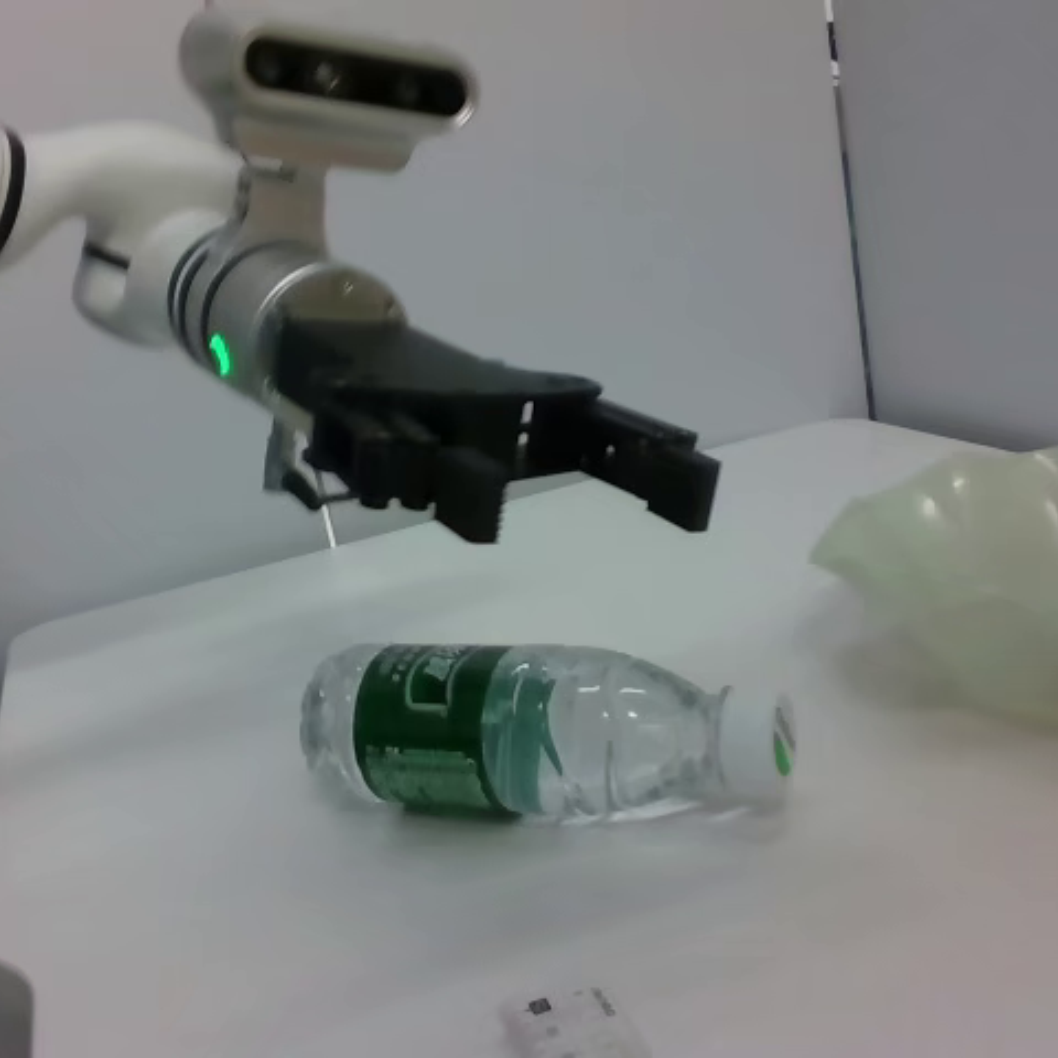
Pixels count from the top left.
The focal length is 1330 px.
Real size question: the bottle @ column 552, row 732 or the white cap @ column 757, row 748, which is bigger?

bottle

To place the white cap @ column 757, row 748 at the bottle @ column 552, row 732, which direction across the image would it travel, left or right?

left

